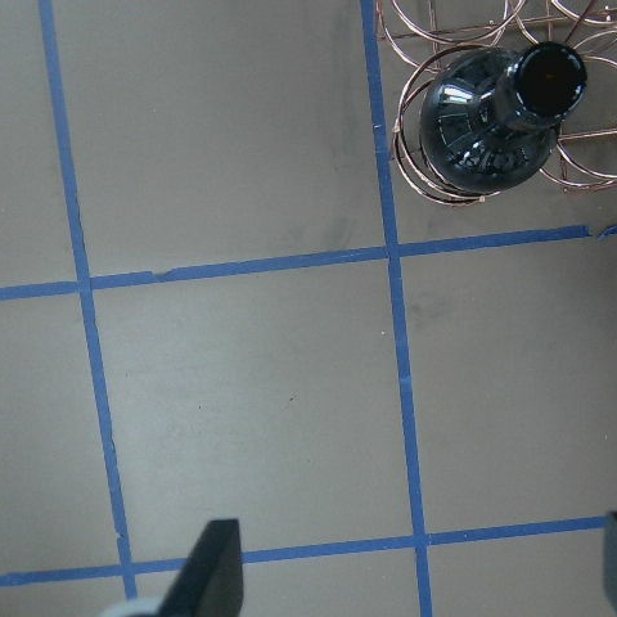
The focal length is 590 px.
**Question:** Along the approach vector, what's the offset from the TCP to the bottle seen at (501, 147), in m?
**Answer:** 0.145 m along the approach axis.

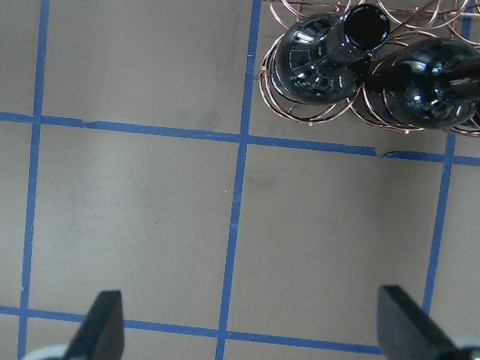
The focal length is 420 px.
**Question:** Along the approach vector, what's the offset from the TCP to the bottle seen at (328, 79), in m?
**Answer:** 0.157 m along the approach axis.

